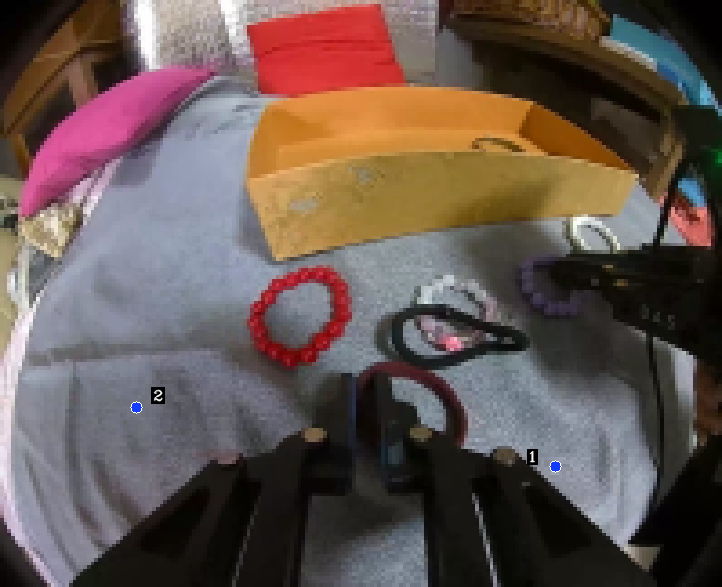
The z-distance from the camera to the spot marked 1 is 93 millimeters.
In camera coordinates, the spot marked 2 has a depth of 119 millimeters.
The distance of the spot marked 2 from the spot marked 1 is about 233 millimeters.
